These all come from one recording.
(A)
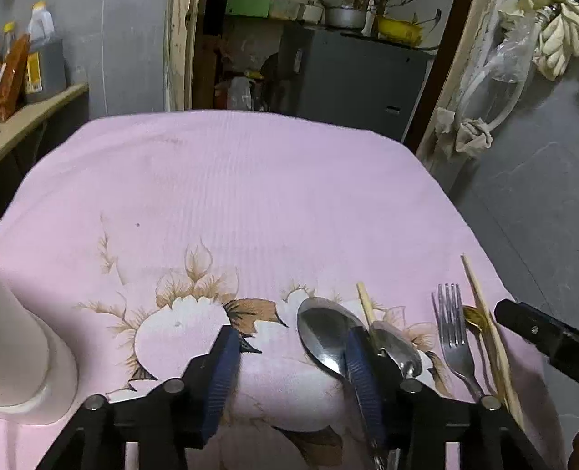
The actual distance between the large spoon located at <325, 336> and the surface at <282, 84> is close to one thousand two hundred sixty-five millimetres.
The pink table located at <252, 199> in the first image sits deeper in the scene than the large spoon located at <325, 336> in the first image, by seventy-one millimetres.
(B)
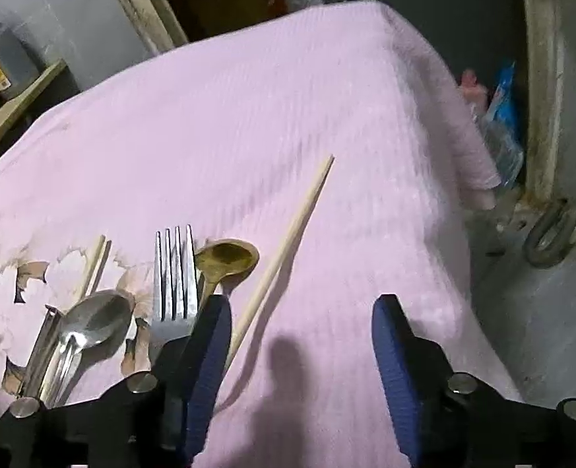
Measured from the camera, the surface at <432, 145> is two hundred three millimetres away.
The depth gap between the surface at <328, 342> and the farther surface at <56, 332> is forty-one millimetres.
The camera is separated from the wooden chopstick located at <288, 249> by one hundred seventy-two millimetres.
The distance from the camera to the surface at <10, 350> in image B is one hundred ninety-one millimetres.
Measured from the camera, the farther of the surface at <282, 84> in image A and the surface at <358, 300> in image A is the surface at <282, 84> in image A.
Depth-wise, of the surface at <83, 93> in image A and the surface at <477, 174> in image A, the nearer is the surface at <83, 93> in image A.
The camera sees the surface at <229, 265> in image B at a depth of one hundred seventy-six millimetres.
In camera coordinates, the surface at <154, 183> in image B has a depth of two hundred forty-three millimetres.
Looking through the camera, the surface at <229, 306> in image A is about one hundred forty-one millimetres away.
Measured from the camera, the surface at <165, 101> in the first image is five hundred fifty-seven millimetres away.
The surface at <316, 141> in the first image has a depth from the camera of three hundred five millimetres.
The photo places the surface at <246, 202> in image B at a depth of two hundred two millimetres.
